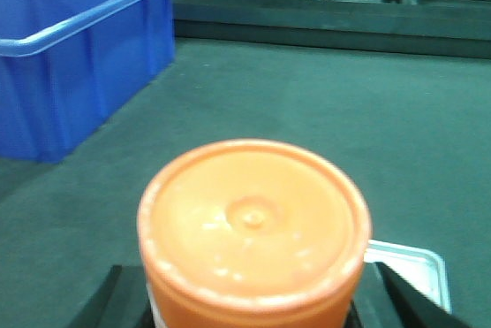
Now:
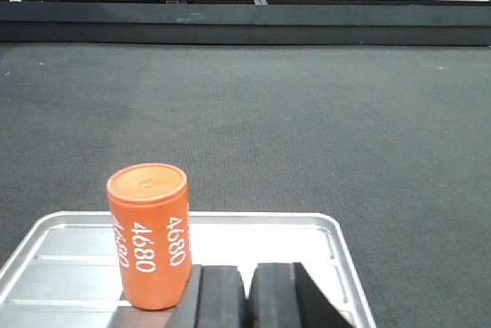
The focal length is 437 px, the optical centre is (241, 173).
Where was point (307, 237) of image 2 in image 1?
[414, 268]
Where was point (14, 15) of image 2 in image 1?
[187, 14]
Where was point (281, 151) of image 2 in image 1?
[403, 181]
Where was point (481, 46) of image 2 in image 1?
out of view
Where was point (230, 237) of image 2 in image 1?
hidden
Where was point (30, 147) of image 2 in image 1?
hidden
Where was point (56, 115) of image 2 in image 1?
[222, 122]
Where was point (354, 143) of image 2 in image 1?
[473, 182]
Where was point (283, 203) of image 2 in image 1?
[398, 234]
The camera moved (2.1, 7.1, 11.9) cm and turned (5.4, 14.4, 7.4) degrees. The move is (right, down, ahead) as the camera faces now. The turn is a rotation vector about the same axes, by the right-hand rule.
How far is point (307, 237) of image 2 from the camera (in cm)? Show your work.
Match in image 1: (414, 268)
Lens distortion: small
With the camera's turn undone = (414, 268) rotated by (-5.4, -14.4, -7.4) degrees = (311, 289)
Parallax in y = 289 - 237 = 52 px
Pixels from centre = 289 - 173 = 116 px
Depth = (focal length * move down - pixels from centre * move ahead) / parallax = (437 * 7.1 - 116 * 11.9) / 52 = (3102.7 - 1380.4) / 52 = 1722.3 / 52 = 33.1 cm
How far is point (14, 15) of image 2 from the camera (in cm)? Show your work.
Match in image 1: (187, 14)
Lens distortion: small
With the camera's turn undone = (187, 14) rotated by (-5.4, -14.4, -7.4) degrees = (54, 66)
Parallax in y = 66 - 15 = 51 px
Pixels from centre = 66 - 173 = -107 px
Depth = (focal length * move down - pixels from centre * move ahead) / parallax = (437 * 7.1 - (-107) * 11.9) / 51 = (3102.7 - (-1273.3)) / 51 = 4376 / 51 = 85.8 cm
